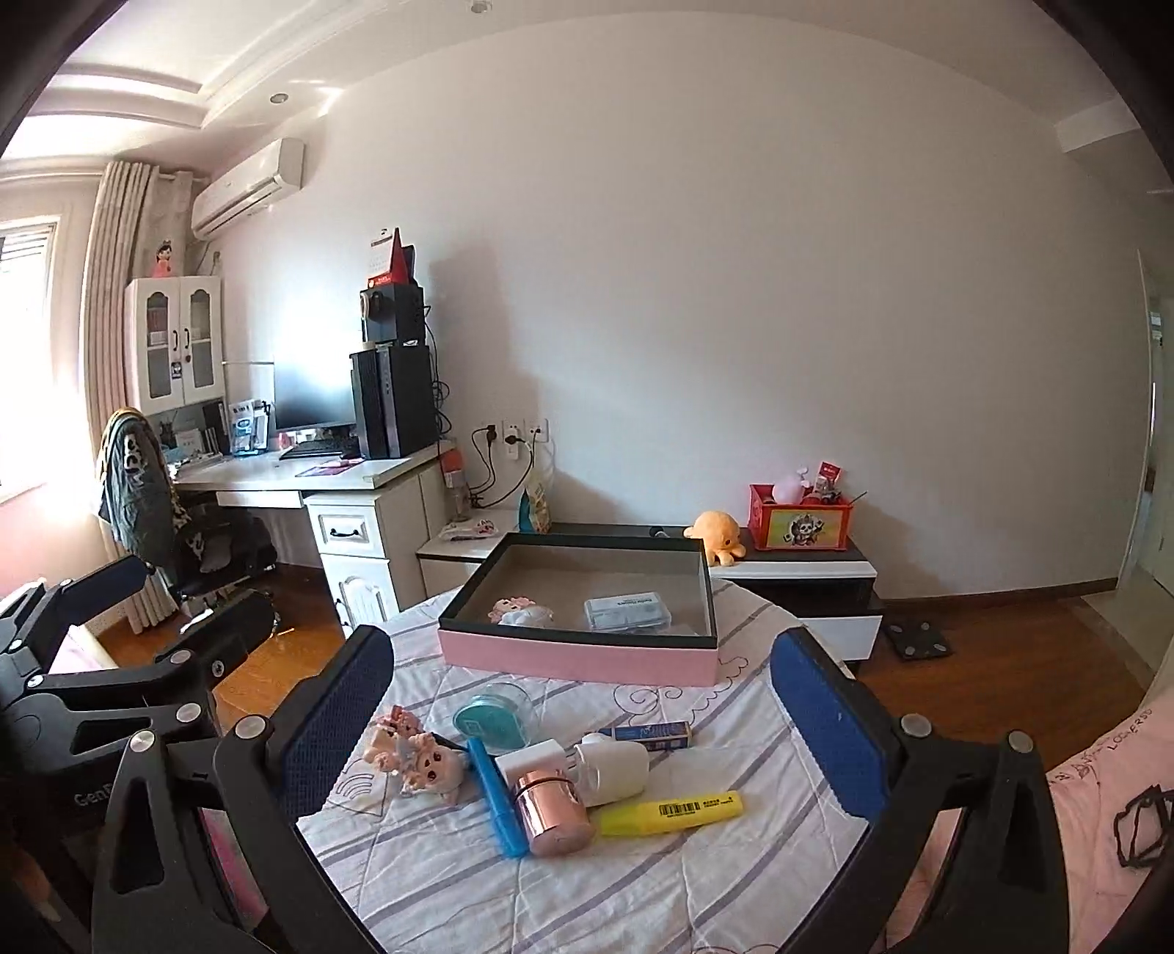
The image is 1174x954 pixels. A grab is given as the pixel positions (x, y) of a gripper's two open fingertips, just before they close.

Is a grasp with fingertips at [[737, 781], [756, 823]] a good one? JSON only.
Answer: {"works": false, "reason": "slips"}

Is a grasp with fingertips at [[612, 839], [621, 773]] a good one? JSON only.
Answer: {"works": false, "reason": "slips"}

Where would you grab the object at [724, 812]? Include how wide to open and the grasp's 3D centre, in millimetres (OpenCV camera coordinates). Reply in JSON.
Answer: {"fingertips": [[673, 793], [685, 840]], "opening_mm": 44, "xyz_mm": [72, 222, 260]}

